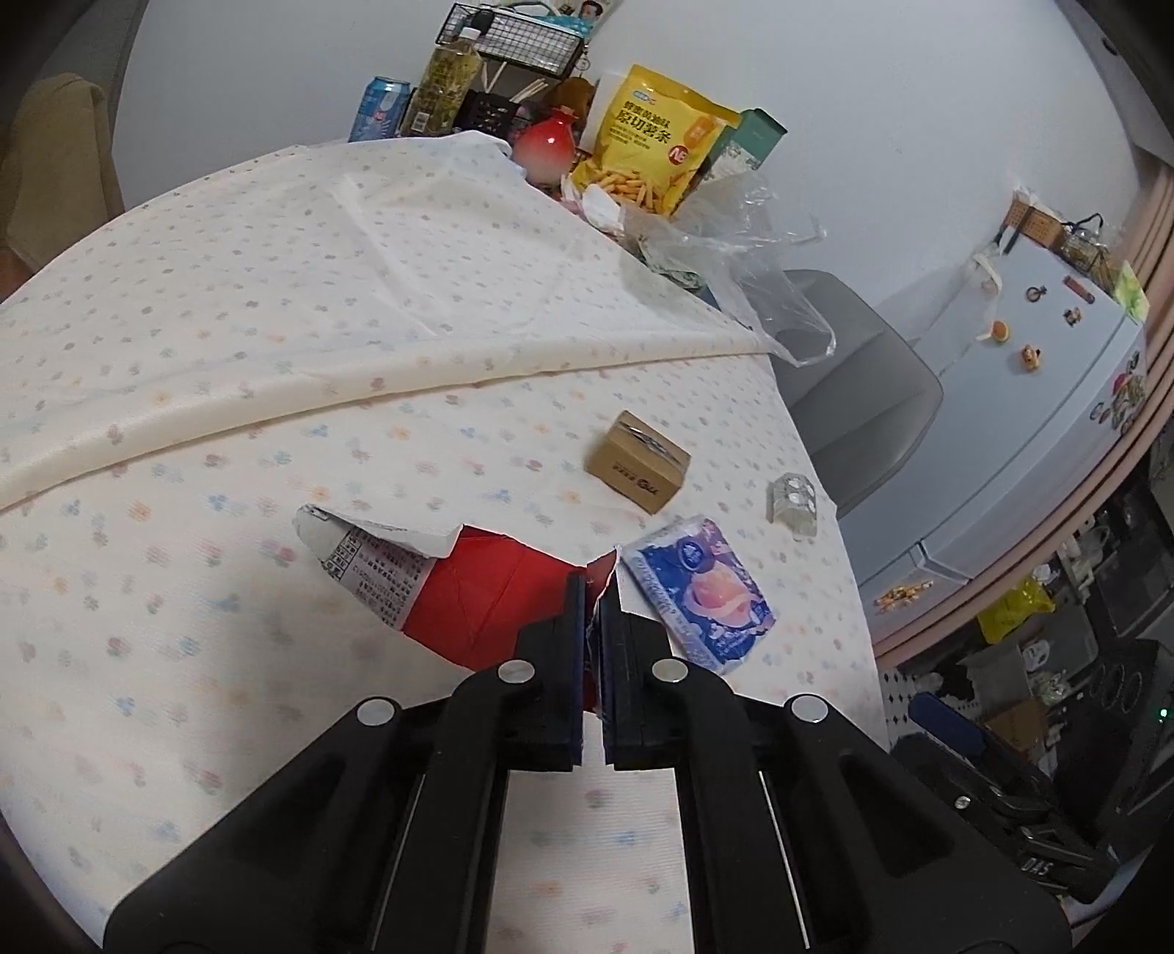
How much is the width of the small brown cardboard box at (636, 470)?
[a] 0.05 m
[b] 0.14 m
[c] 0.08 m
[d] 0.24 m
Answer:
a
Give an estimate of the distance between the torn red carton at (469, 594) and the blue snack packet at (697, 588).
[a] 0.11 m
[b] 0.02 m
[c] 0.05 m
[d] 0.24 m
Answer:
a
Compare the small brown cardboard box at (636, 470) with the blue snack packet at (697, 588): which one is closer to the camera?
[a] the blue snack packet
[b] the small brown cardboard box
Answer:
a
